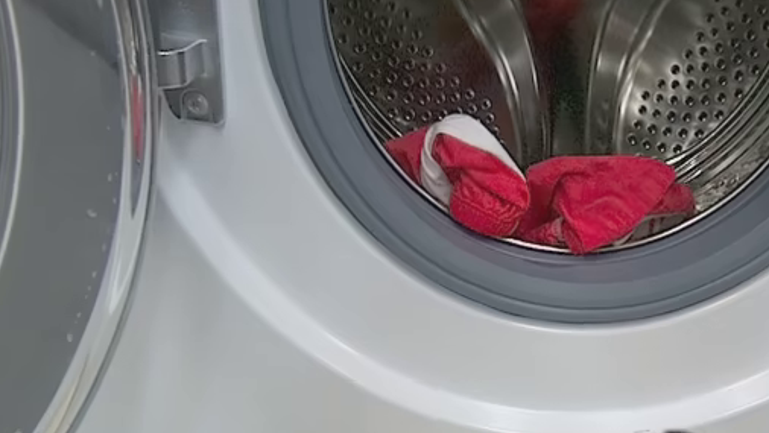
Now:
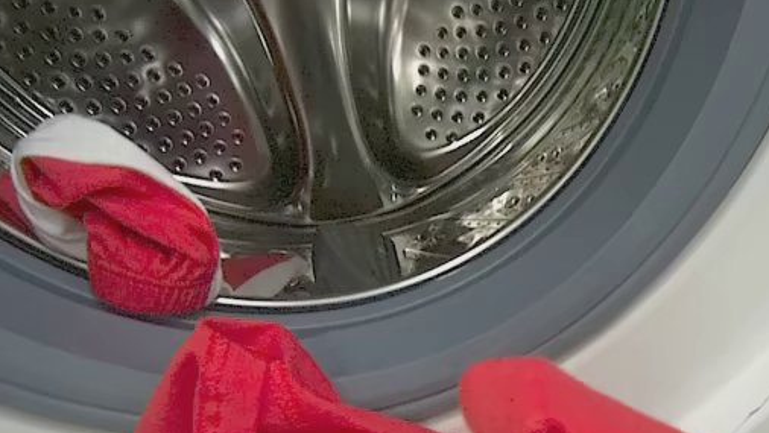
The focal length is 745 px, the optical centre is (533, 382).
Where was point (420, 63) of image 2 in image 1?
[640, 104]
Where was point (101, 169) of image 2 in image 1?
[475, 149]
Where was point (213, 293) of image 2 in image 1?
[516, 230]
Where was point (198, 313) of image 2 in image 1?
[498, 243]
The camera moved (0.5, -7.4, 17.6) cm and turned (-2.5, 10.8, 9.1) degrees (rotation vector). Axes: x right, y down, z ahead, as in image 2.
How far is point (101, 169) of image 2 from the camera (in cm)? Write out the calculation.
Same point in image 1: (475, 149)
Lens distortion: small
Corrected for the turn = (475, 149) rotated by (2.5, -10.8, -9.1) degrees = (287, 127)
Disparity in x = 287 - 101 = 186 px
Pixels from centre = 287 - 533 = -246 px
Depth = (focal length · move right - pixels from centre · move ahead) / disparity = (745 · 0.5 - (-246) · 17.6) / 186 = (372.5 - (-4329.6)) / 186 = 4702.1 / 186 = 25.3 cm
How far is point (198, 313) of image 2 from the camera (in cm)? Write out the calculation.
Same point in image 1: (498, 243)
Lens distortion: small
Corrected for the turn = (498, 243) rotated by (2.5, -10.8, -9.1) degrees = (328, 223)
Disparity in x = 328 - 198 = 130 px
Pixels from centre = 328 - 533 = -205 px
Depth = (focal length · move right - pixels from centre · move ahead) / disparity = (745 · 0.5 - (-205) · 17.6) / 130 = (372.5 - (-3608)) / 130 = 3980.5 / 130 = 30.6 cm
